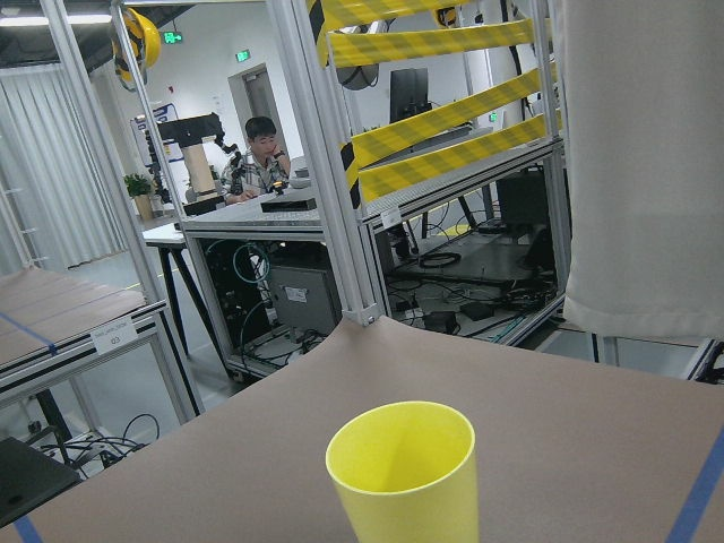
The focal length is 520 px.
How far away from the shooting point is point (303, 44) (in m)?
0.59

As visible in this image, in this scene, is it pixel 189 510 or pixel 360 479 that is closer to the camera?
pixel 360 479

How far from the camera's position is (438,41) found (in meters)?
1.72

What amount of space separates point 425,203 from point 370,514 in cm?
145.7

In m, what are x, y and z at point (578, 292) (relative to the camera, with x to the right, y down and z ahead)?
(0.437, 0.038, 1.060)

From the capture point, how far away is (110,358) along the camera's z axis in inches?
40.94

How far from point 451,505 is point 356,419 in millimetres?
75

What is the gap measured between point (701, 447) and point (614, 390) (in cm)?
8.8

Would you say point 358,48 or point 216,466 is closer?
point 216,466

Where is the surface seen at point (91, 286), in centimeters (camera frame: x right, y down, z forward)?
(-70.8, 3.4, 137.1)

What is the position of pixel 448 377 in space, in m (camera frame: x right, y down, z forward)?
(0.086, 0.103, 0.522)

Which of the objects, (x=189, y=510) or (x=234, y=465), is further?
(x=234, y=465)

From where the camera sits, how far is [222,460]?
465mm

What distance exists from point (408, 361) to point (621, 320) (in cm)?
64.7

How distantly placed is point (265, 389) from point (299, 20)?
0.41 meters

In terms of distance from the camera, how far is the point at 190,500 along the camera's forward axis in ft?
1.39

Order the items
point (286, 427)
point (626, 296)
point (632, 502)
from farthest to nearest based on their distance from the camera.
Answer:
point (626, 296), point (286, 427), point (632, 502)

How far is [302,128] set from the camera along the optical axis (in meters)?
0.62

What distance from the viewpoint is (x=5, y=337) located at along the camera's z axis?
1.08 meters

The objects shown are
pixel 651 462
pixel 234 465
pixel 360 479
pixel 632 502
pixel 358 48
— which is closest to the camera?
pixel 360 479

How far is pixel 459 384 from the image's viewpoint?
19.83 inches

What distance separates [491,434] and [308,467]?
152 millimetres

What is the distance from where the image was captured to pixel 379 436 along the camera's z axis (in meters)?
0.30
